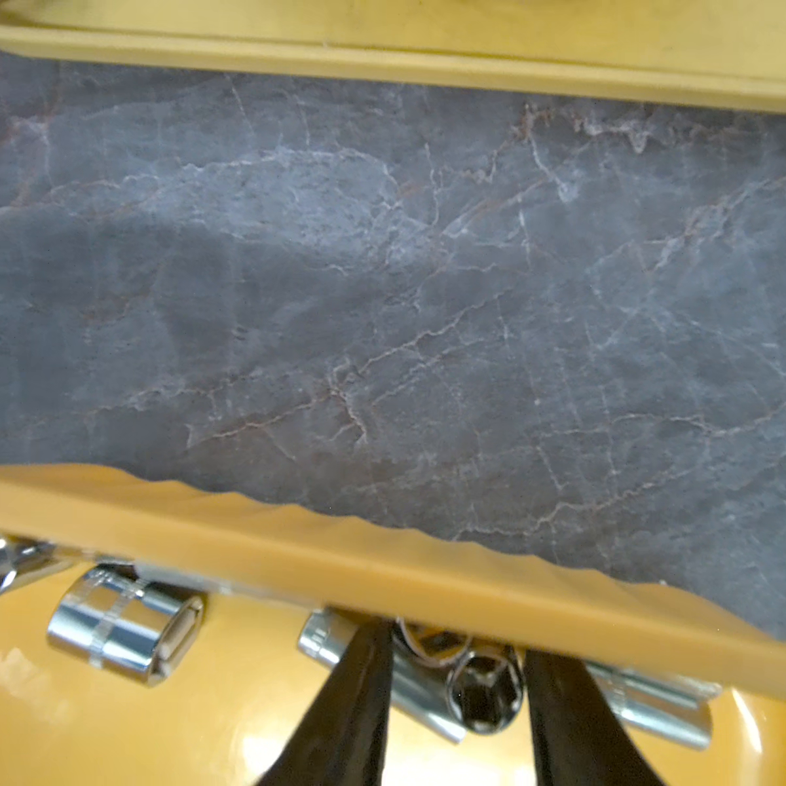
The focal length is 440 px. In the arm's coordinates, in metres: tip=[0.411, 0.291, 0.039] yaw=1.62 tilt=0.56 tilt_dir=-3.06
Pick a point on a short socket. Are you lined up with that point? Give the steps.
Short socket: pixel (124, 621)
Going straight down, the gripper lands at: (462, 599)
Offset right in the image ≈ -0.078 m
Offset up in the image ≈ 0.001 m
Image right, in the arm's axes = (cos(yaw), sin(yaw)) = (cos(1.62), sin(1.62)) = (-0.049, 0.999)
Image up, in the arm's axes = (-sin(yaw), cos(yaw)) = (-0.999, -0.049)
Move = offset right × image right + offset up × image up = -0.078 × (-0.049, 0.999) + 0.001 × (-0.999, -0.049) = (0.003, -0.078) m
Target = tip + move = (0.411, 0.291) + (0.003, -0.078) = (0.414, 0.213) m
Length of the move = √(0.003² + (-0.078)²) = 0.078 m
Lined up (within 0.02 m)? 0.078 ≥ 0.02, so no
